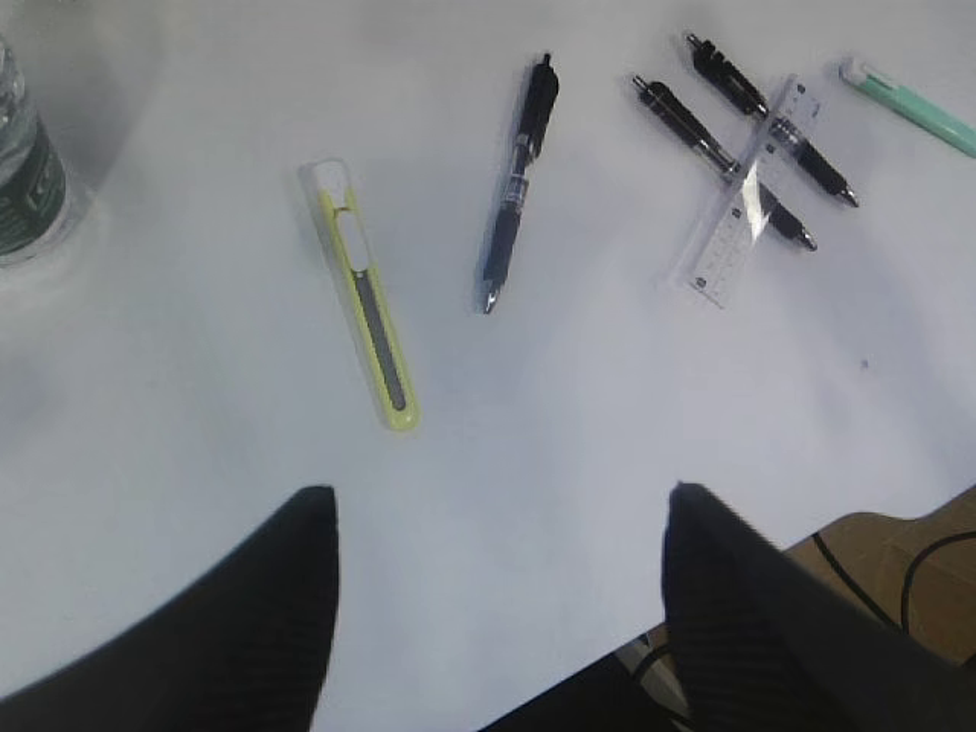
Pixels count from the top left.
**Question:** Checking: how far is the pen near (543, 84) from my camera right now, in inches? Round it. Leave out the unit.
**Answer:** 16

**Question:** Is the pen near (543, 84) positioned to the left or right of the gripper in this frame?
**Answer:** right

**Question:** To get the tool pointing straight at the bottle, which way do I go and by how much, in inches? Round it.
**Answer:** left: 6 and up: 1

**Question:** Along the line the hand is pointing, how far ahead of the fingertips does the bottle lie, in inches? Round it. Leave out the unit.
**Answer:** 6

**Question:** In this wrist-cam shot, should you move up or down to point straight at the pen near (543, 84)?
**Answer:** up

